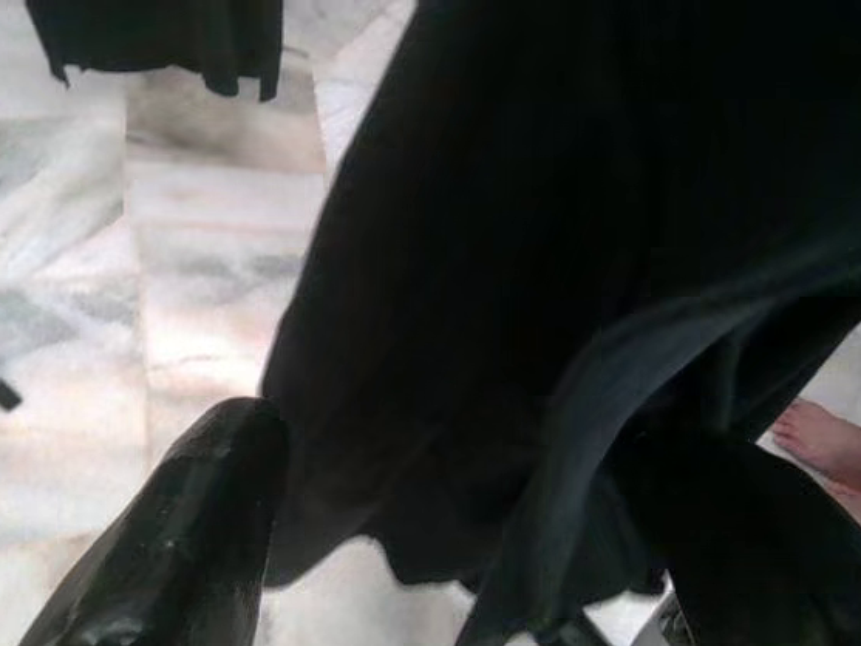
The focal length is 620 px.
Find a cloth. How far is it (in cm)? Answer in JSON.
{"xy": [223, 39], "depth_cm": 79.6}
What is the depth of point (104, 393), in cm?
80.4
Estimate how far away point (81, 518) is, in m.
0.734
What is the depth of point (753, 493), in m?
0.073
